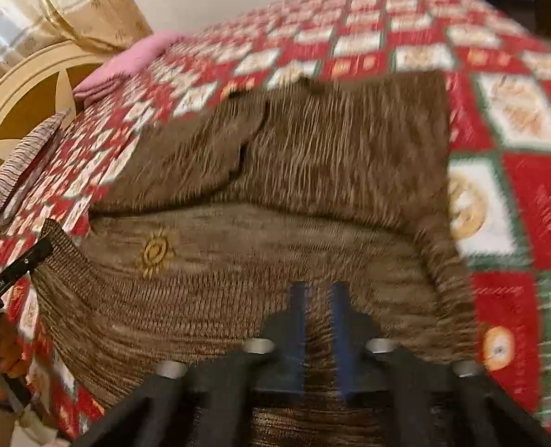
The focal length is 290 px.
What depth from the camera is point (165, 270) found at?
216mm

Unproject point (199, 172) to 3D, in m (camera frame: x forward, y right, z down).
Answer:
(0.272, -0.076, -0.049)

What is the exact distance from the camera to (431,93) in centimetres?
19.8

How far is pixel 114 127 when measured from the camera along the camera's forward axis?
0.622m

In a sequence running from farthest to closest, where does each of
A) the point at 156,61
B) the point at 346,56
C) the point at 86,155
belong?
the point at 156,61
the point at 86,155
the point at 346,56

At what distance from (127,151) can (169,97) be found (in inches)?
6.79

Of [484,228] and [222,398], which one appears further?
[484,228]

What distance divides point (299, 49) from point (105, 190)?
0.391 meters

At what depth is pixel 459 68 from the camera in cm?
23.4

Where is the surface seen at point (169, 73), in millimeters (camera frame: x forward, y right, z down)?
(737, -334, -445)

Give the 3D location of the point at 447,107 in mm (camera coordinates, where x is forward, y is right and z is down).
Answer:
(185, 135, -94)

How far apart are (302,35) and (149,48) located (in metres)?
1.149

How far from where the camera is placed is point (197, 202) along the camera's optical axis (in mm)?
251

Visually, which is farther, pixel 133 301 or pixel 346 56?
pixel 346 56

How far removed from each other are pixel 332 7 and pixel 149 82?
1.998 ft

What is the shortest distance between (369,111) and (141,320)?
0.255m

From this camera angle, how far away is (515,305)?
0.103 meters

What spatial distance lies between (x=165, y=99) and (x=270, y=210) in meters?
0.488

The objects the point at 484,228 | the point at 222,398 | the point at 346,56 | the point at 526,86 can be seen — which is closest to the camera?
the point at 222,398

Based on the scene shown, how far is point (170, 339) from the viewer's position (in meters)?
0.175

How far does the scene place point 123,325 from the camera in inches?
7.94

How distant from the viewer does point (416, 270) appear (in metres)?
0.133

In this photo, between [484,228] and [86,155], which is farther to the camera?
[86,155]
